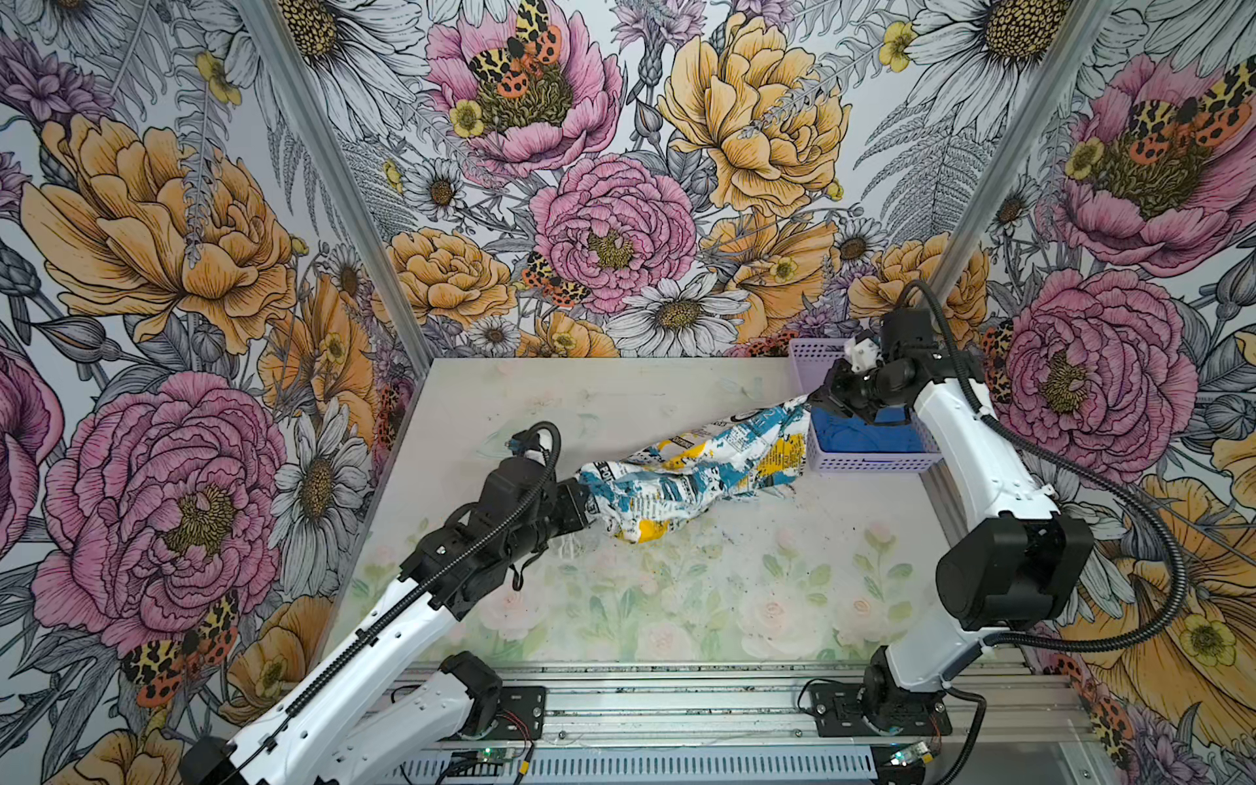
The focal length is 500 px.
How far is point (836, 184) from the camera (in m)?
0.940
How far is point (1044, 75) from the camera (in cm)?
78.6
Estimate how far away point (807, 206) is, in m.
0.973
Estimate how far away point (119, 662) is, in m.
0.540
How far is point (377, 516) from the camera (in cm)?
97.2
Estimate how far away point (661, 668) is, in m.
0.821
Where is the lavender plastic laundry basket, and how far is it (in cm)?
(814, 359), 120.7 cm
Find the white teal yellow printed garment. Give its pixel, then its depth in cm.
(644, 494), 76.8 cm
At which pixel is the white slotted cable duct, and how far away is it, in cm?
(819, 765), 71.8 cm
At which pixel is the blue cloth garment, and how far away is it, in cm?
(842, 431), 105.4 cm
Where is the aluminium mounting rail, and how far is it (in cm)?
(623, 703), 78.1 cm
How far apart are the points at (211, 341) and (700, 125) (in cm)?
80.7
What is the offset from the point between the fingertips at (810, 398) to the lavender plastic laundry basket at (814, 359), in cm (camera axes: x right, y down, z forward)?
13.2, -10.0, 35.9
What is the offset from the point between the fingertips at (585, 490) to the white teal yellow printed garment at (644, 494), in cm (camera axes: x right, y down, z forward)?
8.7, 1.1, 2.7
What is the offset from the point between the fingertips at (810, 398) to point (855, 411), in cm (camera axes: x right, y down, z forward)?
3.8, 2.2, -9.5
